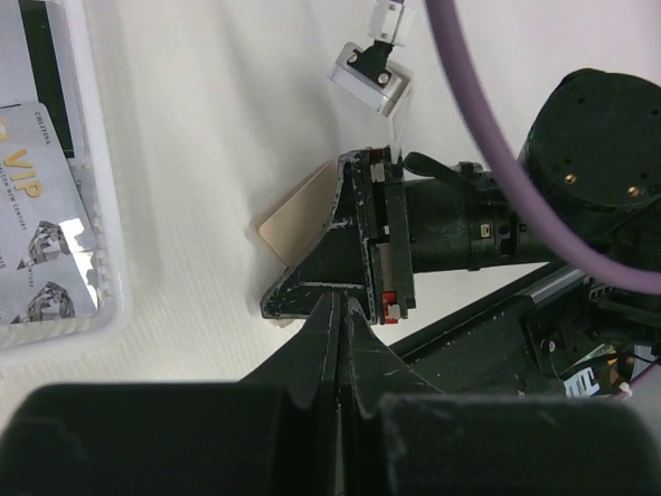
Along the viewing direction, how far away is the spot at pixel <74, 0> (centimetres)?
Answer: 22.9 cm
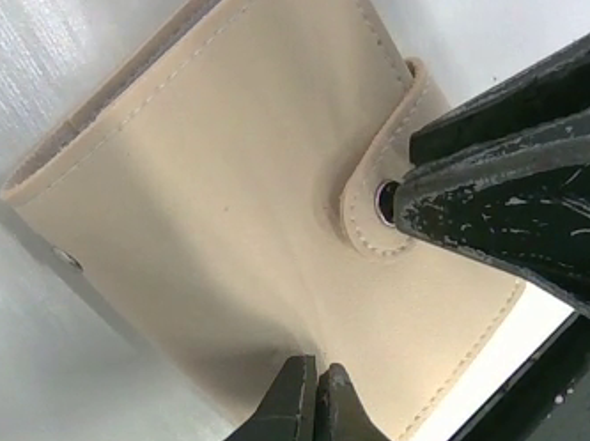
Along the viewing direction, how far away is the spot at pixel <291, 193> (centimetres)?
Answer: 14.0 cm
